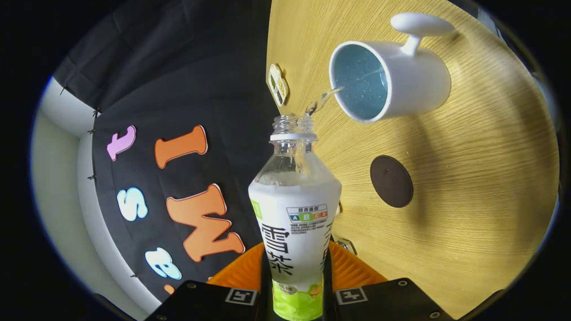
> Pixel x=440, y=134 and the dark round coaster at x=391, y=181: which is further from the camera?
the dark round coaster at x=391, y=181
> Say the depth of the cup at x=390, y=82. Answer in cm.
9.4 centimeters
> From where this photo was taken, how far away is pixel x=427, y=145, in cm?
18.5 centimeters
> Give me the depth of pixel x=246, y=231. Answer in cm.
68.0 centimeters
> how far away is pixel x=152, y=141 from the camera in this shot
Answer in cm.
78.0 centimeters
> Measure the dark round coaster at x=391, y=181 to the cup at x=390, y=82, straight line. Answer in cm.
24.2 centimeters
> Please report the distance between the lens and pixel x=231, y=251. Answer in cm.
65.5 centimeters
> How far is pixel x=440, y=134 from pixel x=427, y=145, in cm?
3.2 centimeters
